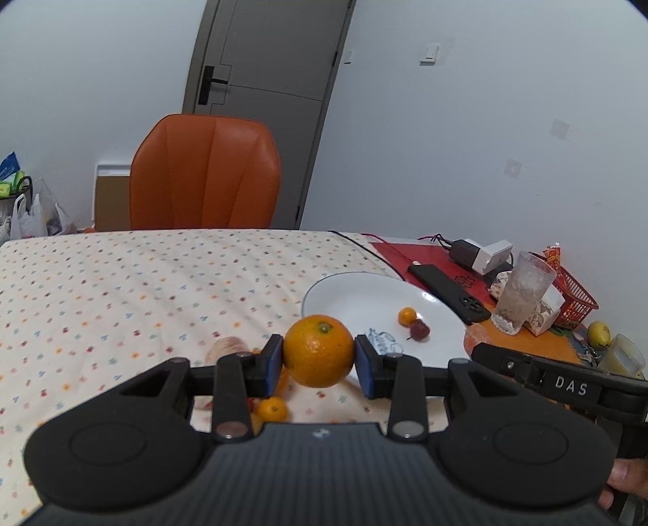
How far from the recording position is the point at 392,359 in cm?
10.7

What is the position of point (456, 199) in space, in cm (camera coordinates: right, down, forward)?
(47.6, -24.8, 96.0)

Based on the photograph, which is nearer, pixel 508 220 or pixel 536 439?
pixel 536 439

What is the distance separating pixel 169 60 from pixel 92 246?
151.0 centimetres

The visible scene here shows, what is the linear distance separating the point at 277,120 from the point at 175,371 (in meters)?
1.891

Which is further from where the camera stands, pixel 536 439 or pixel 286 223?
pixel 286 223

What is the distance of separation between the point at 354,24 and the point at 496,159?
4.561 ft

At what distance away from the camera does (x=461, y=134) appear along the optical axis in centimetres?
90.2

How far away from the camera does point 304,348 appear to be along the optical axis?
136 millimetres

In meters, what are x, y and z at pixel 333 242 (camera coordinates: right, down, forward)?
(0.024, -0.052, 0.564)

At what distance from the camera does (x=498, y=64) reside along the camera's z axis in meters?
0.695

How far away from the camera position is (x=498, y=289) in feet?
1.686

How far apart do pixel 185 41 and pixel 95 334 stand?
173.4cm

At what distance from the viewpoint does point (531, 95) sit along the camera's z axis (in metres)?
0.622

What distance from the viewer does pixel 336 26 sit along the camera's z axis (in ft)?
4.748

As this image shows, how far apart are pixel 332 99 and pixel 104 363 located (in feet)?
6.271

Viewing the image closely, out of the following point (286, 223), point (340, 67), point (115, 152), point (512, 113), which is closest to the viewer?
point (512, 113)

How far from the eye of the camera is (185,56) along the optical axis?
1254 millimetres

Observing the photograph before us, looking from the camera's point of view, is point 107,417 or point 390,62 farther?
point 390,62

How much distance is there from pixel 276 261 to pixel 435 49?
1.147 meters

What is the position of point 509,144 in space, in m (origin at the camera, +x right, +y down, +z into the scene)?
(0.583, -0.387, 0.735)

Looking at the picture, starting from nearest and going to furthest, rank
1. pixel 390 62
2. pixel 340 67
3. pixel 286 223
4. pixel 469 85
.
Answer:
pixel 469 85 → pixel 390 62 → pixel 340 67 → pixel 286 223

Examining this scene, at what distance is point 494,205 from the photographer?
2.693 feet
